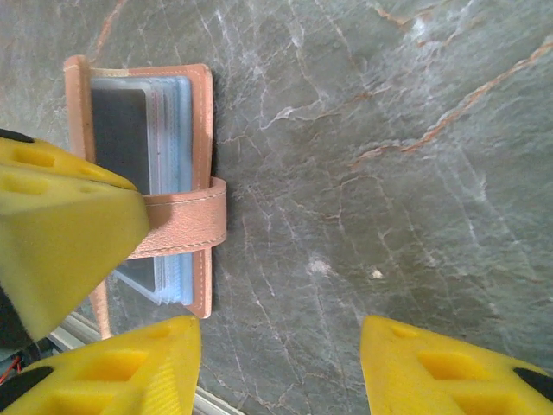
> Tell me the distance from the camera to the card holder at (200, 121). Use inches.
4.9
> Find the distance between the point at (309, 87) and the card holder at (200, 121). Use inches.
1.8
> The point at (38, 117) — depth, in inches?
9.5
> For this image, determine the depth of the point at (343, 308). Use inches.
4.2
